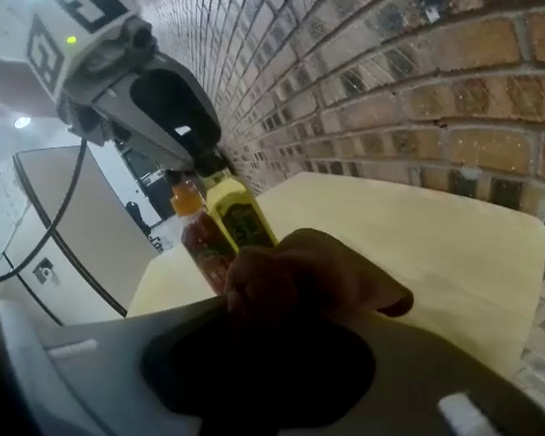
I want to know how far the crumpled dark-red cloth at column 336, row 268 is from the camera. Give it in cm. Digits only.
Answer: 11
How far does the camera sit from the surface at column 108, row 160 (cm)? Digits only.
Answer: 364
Depth-wise, the surface at column 162, row 208 or the surface at column 245, row 200: which comes first?
Answer: surface at column 245, row 200
What is the direct line distance between the crumpled dark-red cloth at column 336, row 268 and the surface at column 332, row 192 (cm)? Digits only.
Answer: 30
The surface at column 266, row 190 — depth (cm)? Digits only.
Answer: 120
Which object has the greater depth, the surface at column 332, row 192 or the surface at column 107, row 182?
Answer: surface at column 107, row 182
Taking depth into account, what's the distance between the surface at column 266, row 190 and the surface at column 108, row 160 (cm)? Digits only.
Answer: 546
Using depth, how far is the surface at column 245, row 200 from the surface at column 162, row 208 (cm)? Digits only.
Answer: 568
